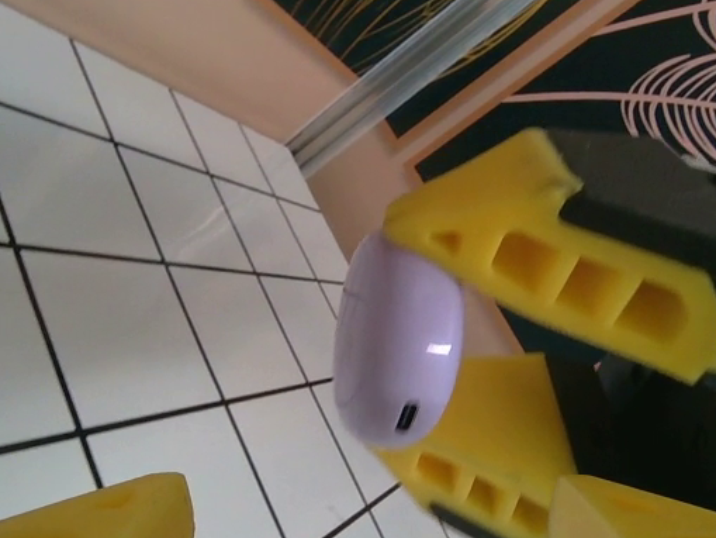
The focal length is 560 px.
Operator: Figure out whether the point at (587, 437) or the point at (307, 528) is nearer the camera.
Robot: point at (587, 437)
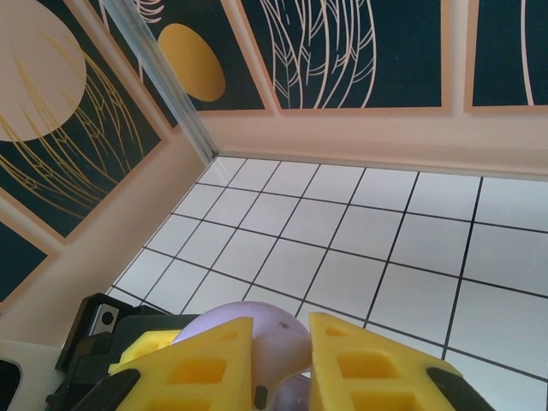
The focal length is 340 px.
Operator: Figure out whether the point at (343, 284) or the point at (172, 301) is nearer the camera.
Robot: point at (343, 284)
